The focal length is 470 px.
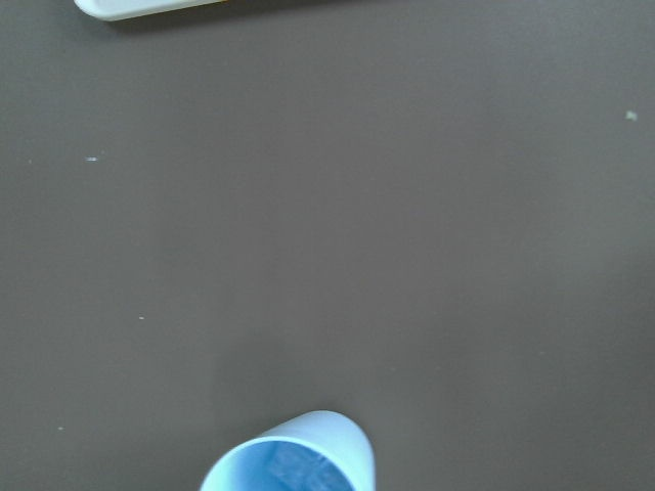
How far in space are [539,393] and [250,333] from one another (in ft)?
0.551

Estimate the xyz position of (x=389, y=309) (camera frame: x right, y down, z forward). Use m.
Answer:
(0.035, 0.038, 0.274)

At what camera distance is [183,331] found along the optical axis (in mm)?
302

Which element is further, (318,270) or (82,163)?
(82,163)

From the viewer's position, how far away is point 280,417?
28.4cm

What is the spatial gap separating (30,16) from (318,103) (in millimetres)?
237

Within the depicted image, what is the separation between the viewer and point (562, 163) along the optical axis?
0.851 ft

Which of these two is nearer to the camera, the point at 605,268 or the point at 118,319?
the point at 605,268

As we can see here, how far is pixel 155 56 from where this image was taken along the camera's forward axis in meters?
0.322

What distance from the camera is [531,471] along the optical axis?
0.826 ft

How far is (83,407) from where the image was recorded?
1.030ft

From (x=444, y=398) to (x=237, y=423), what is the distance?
125 millimetres

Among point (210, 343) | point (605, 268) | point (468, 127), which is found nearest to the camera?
point (605, 268)

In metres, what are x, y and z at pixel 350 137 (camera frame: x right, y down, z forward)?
(0.013, -0.065, 0.287)

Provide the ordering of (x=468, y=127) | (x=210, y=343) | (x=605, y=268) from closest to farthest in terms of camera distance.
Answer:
(x=605, y=268)
(x=468, y=127)
(x=210, y=343)

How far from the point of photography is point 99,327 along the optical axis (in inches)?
12.43

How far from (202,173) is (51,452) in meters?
0.214

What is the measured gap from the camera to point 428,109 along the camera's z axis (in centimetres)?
27.8

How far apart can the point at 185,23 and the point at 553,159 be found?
9.82 inches

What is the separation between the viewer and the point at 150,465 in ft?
0.985

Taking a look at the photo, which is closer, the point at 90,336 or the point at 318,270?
the point at 318,270

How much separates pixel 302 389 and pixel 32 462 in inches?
7.86

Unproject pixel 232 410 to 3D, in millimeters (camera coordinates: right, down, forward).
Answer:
(-59, 103, 291)
